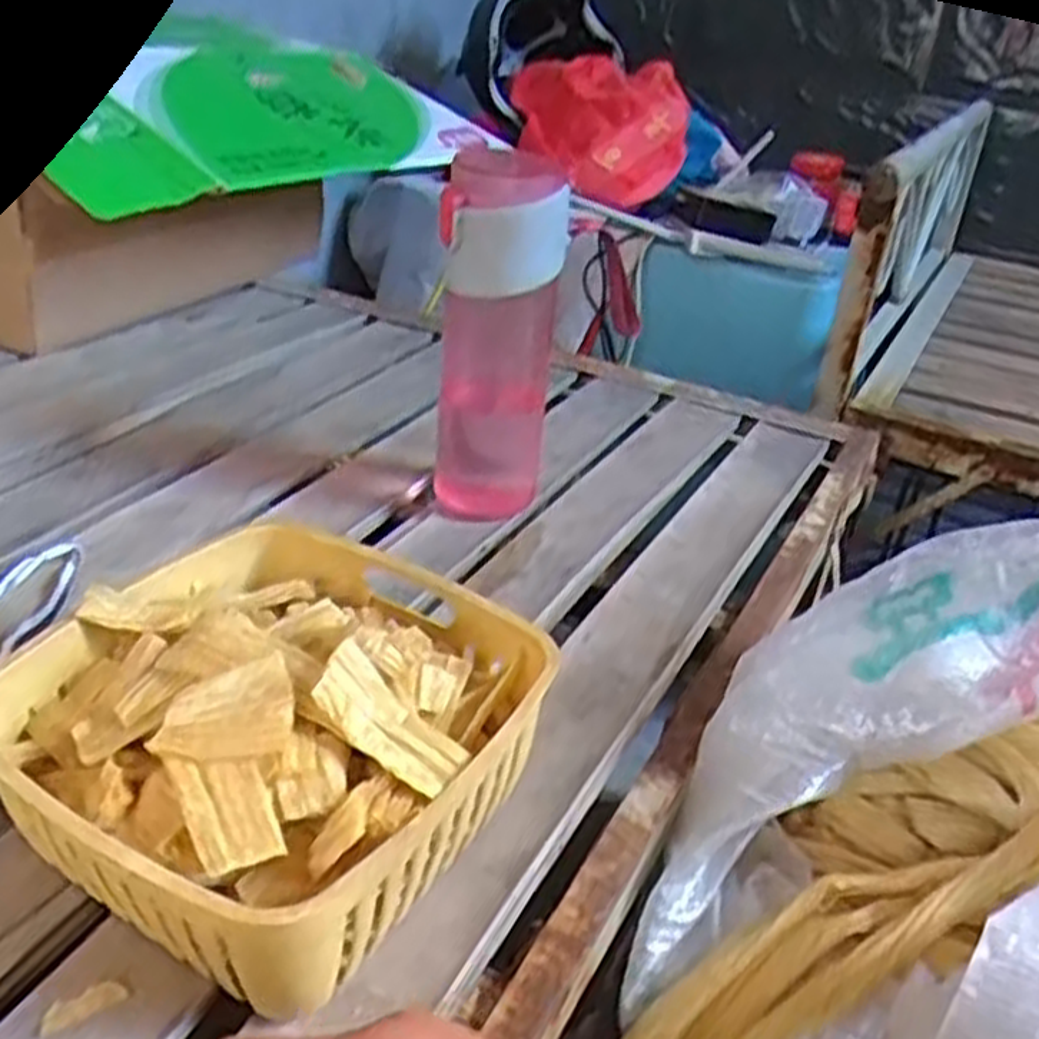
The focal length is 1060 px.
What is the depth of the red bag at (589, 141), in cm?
139.9
